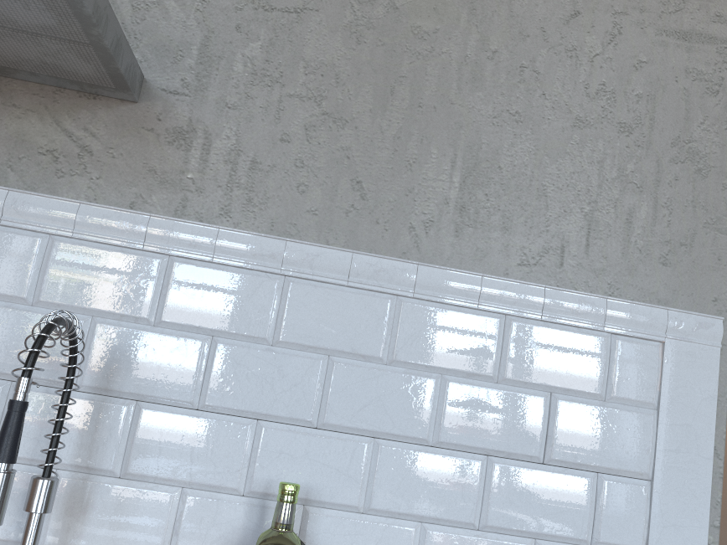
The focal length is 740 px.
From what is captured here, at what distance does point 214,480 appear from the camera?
3.85 ft

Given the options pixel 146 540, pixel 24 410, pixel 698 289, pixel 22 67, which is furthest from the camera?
pixel 698 289

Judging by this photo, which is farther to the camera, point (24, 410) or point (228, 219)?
point (228, 219)

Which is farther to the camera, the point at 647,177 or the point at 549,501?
the point at 647,177

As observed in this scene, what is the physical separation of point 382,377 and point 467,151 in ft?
1.46

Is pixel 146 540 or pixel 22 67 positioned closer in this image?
pixel 146 540

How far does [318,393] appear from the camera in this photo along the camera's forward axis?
1.21 meters

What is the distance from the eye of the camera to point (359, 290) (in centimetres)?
125

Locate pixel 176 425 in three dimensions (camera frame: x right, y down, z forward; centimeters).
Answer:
(-29, 24, 118)

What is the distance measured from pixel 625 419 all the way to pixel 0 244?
106 centimetres

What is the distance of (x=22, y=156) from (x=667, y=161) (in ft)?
3.80

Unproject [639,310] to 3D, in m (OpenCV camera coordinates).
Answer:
(0.48, 0.07, 1.28)

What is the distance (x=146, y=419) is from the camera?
1181 millimetres

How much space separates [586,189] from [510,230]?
17 cm

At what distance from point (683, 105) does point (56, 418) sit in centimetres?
123

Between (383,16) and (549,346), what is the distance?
681 mm

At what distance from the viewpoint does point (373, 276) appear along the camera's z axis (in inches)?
49.2

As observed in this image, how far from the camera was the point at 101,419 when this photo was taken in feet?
3.86

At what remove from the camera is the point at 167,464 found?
1.17 metres

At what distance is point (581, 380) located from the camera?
4.09 feet

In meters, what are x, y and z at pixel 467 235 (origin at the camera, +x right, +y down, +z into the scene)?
(0.19, -0.07, 1.32)

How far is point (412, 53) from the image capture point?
1377mm

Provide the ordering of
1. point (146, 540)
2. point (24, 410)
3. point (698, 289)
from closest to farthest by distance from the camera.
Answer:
point (24, 410) < point (146, 540) < point (698, 289)
